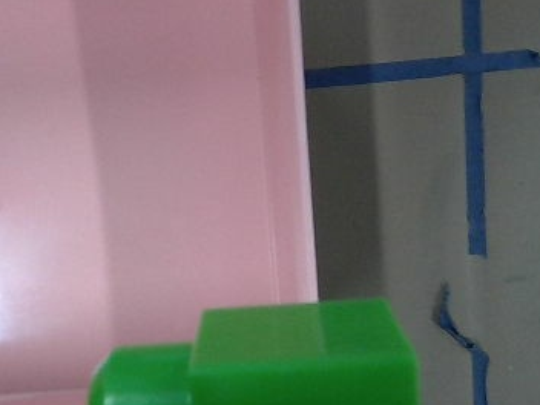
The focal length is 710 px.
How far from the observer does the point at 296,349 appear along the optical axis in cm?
12.4

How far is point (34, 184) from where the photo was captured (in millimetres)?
382

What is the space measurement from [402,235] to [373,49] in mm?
102

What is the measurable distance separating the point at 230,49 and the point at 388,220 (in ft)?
0.416

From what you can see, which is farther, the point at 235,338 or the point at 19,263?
the point at 19,263

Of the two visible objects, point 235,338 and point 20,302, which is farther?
point 20,302

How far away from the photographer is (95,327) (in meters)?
0.393

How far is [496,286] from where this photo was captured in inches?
16.18

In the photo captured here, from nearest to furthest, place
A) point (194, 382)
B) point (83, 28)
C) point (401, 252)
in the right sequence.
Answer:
point (194, 382), point (83, 28), point (401, 252)

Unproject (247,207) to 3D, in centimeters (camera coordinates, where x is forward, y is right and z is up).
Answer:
(39.3, -1.2, -0.3)

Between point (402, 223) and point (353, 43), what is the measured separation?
3.98 inches

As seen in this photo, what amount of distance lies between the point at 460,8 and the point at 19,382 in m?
0.318

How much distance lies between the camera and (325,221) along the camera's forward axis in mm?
399

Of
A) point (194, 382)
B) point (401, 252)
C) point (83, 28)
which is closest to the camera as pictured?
point (194, 382)

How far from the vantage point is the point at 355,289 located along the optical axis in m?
0.405

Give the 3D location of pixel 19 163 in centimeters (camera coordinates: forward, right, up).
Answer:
(38.0, -13.7, 2.2)

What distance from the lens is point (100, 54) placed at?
0.378 metres

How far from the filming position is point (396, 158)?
1.308ft

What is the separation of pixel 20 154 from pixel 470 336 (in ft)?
0.887

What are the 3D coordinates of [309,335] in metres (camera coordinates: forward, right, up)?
(0.130, 0.007, -0.024)

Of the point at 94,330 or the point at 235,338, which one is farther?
the point at 94,330

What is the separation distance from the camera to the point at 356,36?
0.390 m

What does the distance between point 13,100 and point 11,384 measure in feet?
0.525
